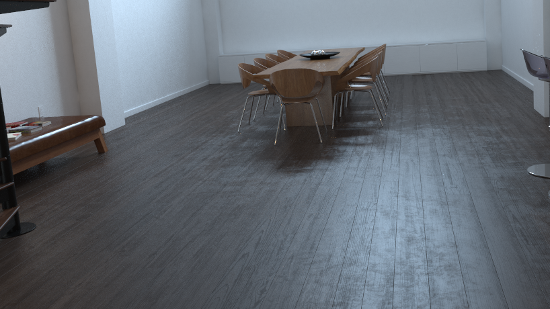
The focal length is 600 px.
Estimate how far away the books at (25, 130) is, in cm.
585.1
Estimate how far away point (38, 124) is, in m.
6.103
